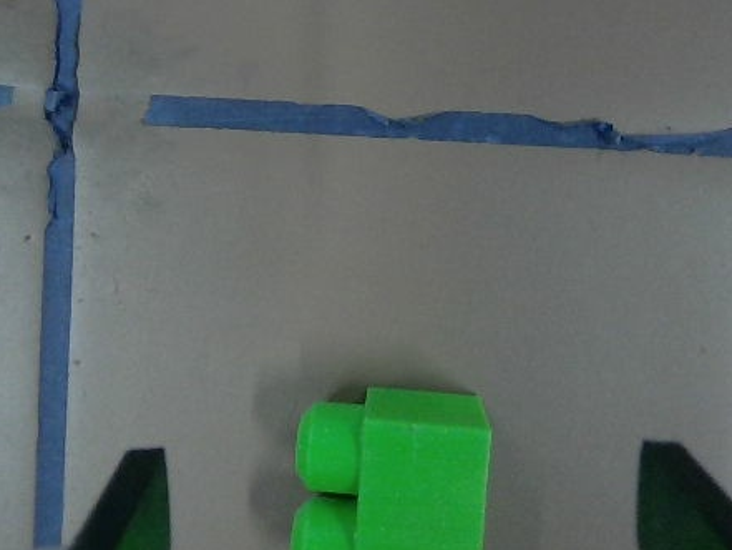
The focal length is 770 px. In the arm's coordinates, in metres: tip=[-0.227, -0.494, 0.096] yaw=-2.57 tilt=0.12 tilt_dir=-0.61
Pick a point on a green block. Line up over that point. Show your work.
Green block: at (402, 457)
Where the gripper would land: (392, 356)
Gap right in the picture ≈ 0.002 m
Gap up in the picture ≈ -0.023 m
Picture right, in the arm's axes = (cos(yaw), sin(yaw)) = (cos(-2.57), sin(-2.57)) = (-0.841, -0.541)
Picture up, in the arm's axes = (-sin(yaw), cos(yaw)) = (0.541, -0.841)
Move = gap right · picture right + gap up · picture up = 0.002 · (-0.841, -0.541) + (-0.023) · (0.541, -0.841) = (-0.014, 0.018) m
Target = tip + move = (-0.227, -0.494) + (-0.014, 0.018) = (-0.241, -0.476) m
Length of the move = √((-0.014)² + 0.018²) = 0.023 m
Lined up before moving (within 0.02 m)? 0.023 ≥ 0.02, so no
